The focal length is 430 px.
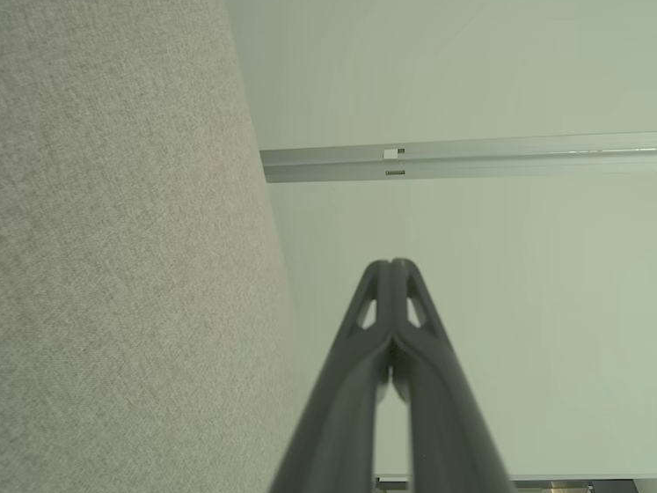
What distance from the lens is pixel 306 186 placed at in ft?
2.623

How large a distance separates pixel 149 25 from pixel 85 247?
130 mm

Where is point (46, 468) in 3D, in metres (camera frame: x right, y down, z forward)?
(-0.112, 0.089, 0.179)

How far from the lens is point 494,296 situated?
0.856m

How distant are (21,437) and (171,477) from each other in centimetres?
10.9

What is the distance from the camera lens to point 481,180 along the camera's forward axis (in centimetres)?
73.6

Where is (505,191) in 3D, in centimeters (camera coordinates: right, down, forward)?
(31.9, -10.1, 74.0)

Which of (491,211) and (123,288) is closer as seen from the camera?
(123,288)

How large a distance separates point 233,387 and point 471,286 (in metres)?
0.634

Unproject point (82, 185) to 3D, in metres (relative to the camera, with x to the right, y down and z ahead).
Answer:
(-0.107, -0.027, 0.198)

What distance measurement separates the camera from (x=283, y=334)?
1.510 ft

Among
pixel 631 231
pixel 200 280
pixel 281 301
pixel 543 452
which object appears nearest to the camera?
pixel 200 280

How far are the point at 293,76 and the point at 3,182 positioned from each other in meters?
0.588

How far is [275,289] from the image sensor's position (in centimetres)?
44.4

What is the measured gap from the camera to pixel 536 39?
0.600 meters

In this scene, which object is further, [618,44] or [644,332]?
[644,332]

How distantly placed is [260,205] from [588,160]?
22.33 inches

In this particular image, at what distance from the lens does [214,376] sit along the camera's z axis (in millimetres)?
306

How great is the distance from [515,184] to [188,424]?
2.159 ft

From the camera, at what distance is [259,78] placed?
0.702m

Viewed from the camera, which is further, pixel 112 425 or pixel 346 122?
pixel 346 122

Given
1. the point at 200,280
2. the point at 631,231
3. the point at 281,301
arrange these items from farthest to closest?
1. the point at 631,231
2. the point at 281,301
3. the point at 200,280

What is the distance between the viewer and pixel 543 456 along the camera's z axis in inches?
42.92
